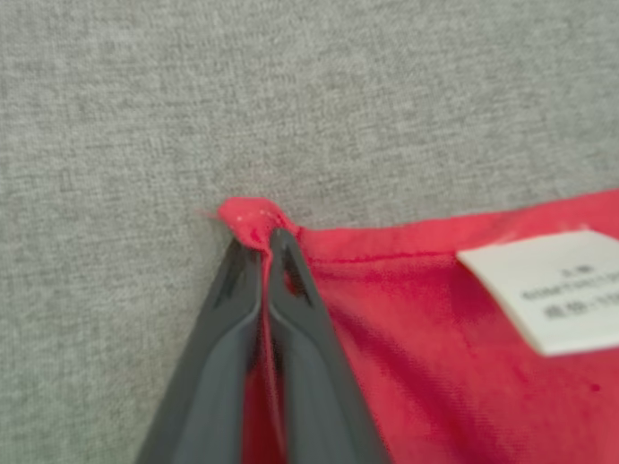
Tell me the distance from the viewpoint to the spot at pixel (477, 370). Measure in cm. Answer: 9.2 cm
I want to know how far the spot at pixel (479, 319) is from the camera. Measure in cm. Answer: 9.5 cm
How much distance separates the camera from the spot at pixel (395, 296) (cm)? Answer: 9.3 cm
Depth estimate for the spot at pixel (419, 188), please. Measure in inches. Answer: 3.7 in
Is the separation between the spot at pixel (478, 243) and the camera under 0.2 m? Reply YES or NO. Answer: YES
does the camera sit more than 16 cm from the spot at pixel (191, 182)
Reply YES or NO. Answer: NO
